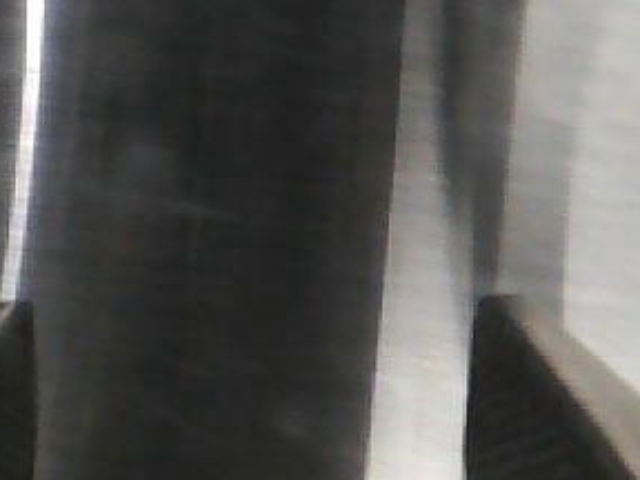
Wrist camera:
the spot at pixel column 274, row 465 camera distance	0.198 m
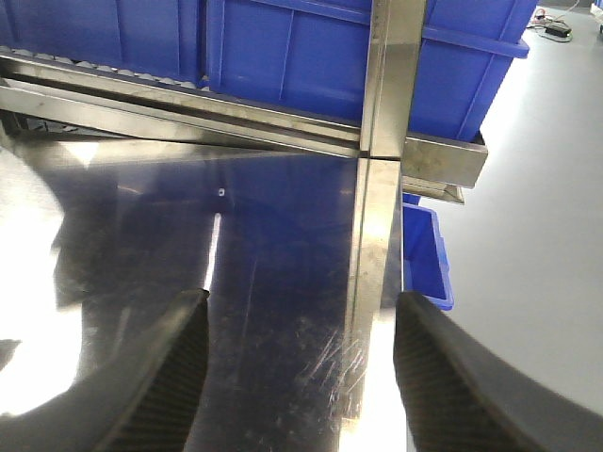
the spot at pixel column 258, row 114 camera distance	0.725 m
